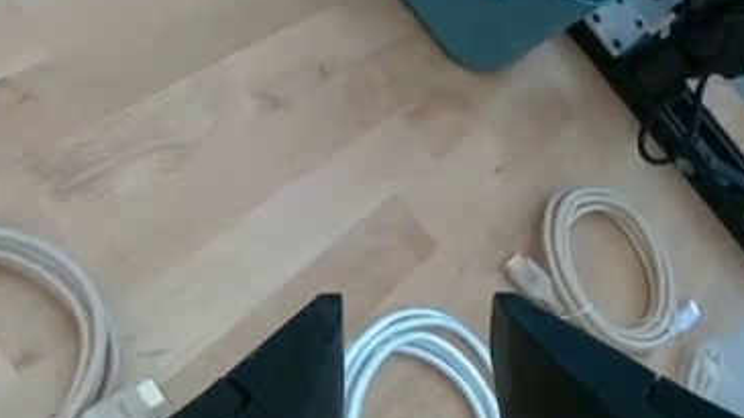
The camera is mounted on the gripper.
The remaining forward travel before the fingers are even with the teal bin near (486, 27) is 41 centimetres.
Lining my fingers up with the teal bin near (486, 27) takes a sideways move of 9 centimetres to the right.
